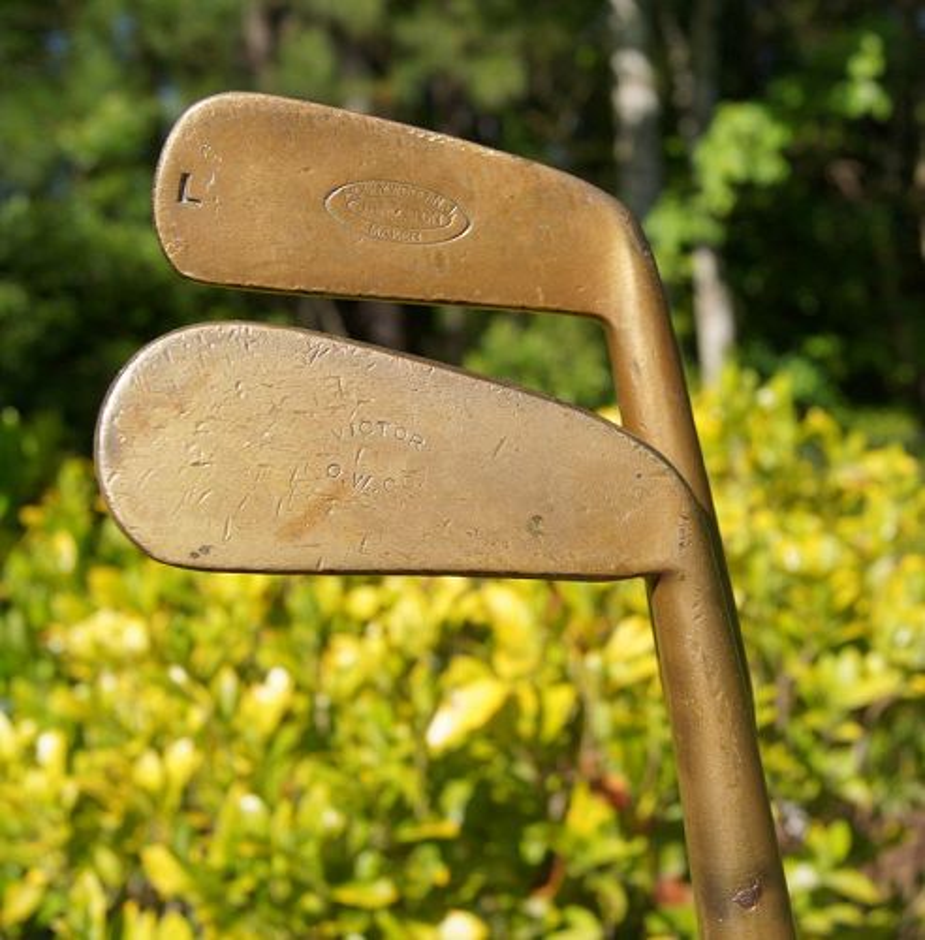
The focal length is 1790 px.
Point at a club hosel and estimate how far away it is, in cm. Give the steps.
Pixel: (651, 358)
Edge pixels: (613, 200), (707, 512)
Size in pixels = √((707 - 613)² + (512 - 200)²) = 326 px
Real size ≈ 6.4 cm
Depth = focal length × real size / size in pixels = 1790 × 6.4 / 326 = 35.1 cm
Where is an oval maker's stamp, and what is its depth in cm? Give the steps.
Pixel: (397, 211)
Edge pixels: (326, 200), (470, 224)
Size in pixels = √((470 - 326)² + (224 - 200)²) = 146 px
Real size ≈ 2.7 cm
Depth = focal length × real size / size in pixels = 1790 × 2.7 / 146 = 33.1 cm
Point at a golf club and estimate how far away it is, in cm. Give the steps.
Pixel: (446, 510)
Edge pixels: (147, 346), (751, 713)
Size in pixels = √((751 - 147)² + (713 - 346)²) = 707 px
Real size ≈ 12.2 cm
Depth = focal length × real size / size in pixels = 1790 × 12.2 / 707 = 30.9 cm
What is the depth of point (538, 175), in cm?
34.5
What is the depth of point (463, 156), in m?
0.339
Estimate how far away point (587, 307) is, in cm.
34.9
